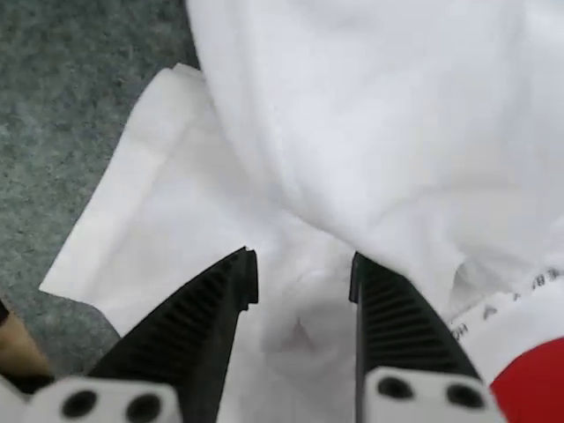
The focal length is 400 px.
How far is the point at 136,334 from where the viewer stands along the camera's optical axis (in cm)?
9.2

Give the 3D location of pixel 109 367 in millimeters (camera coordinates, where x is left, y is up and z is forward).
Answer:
(34, -33, 82)

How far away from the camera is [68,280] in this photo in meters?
0.161

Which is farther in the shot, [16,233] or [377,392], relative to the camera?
[16,233]

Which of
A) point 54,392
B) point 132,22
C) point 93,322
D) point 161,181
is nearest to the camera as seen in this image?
point 54,392

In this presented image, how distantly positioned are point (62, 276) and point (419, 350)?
138 millimetres

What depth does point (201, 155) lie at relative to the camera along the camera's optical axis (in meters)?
0.136

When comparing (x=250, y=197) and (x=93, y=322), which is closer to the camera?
(x=250, y=197)

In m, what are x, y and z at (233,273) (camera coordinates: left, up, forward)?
(0.013, -0.020, 0.118)

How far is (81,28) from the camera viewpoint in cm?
12.0

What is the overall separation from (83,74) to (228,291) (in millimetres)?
82

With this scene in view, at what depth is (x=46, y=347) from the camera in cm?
17.8

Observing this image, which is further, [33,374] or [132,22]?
[33,374]

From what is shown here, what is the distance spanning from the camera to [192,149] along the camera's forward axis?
0.136 meters

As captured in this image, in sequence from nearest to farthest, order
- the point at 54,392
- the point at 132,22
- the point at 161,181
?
the point at 54,392 → the point at 132,22 → the point at 161,181

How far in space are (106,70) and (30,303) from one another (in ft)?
0.343

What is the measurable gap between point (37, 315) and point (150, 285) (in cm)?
5.3

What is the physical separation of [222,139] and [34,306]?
4.34 inches

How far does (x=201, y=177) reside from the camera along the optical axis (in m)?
0.140

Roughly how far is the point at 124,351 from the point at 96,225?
74 mm

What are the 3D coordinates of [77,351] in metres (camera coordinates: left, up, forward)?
(0.089, -0.065, 0.179)

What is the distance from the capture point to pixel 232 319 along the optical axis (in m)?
0.115

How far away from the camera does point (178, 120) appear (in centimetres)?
13.0
